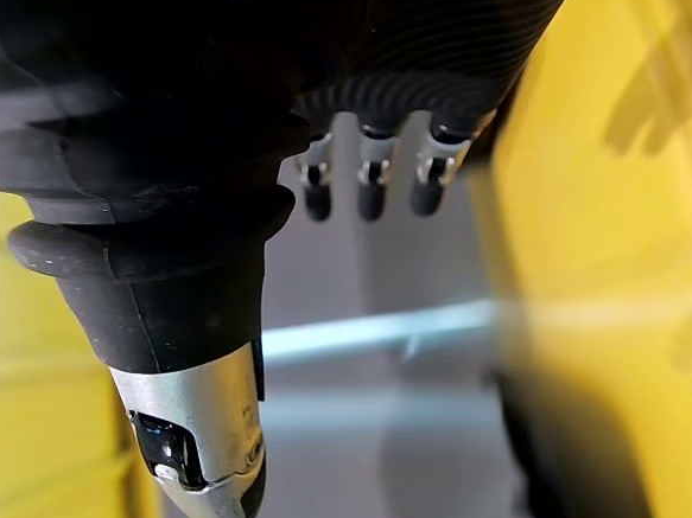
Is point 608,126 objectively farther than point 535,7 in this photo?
Yes

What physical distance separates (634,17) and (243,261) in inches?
11.54

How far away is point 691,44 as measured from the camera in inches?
8.50

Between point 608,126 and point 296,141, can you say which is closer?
point 296,141

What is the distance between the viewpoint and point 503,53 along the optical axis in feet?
0.284

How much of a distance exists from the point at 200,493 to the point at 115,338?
0.042m

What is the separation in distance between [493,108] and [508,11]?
1.39 inches

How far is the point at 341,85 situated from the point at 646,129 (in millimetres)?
224

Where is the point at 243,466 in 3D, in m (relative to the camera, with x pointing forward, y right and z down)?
(0.079, -0.024, 0.048)

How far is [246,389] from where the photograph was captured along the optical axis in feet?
0.245

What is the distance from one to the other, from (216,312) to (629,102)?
0.279 m

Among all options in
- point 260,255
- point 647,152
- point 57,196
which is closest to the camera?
point 57,196

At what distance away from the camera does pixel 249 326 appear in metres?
0.071

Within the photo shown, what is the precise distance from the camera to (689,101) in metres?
0.215

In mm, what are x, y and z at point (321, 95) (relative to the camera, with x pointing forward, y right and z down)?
(91, -6, -40)

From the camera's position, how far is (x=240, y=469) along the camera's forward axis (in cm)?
7.8

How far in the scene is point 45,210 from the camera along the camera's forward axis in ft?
0.168

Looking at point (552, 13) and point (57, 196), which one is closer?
point (57, 196)

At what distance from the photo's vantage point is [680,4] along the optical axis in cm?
21.8

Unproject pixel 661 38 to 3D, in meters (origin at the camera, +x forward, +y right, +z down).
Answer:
(0.222, 0.183, -0.128)

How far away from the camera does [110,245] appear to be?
51mm

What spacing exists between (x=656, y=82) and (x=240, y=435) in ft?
0.943

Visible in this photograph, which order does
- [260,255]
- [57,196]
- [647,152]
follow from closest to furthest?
[57,196] < [260,255] < [647,152]
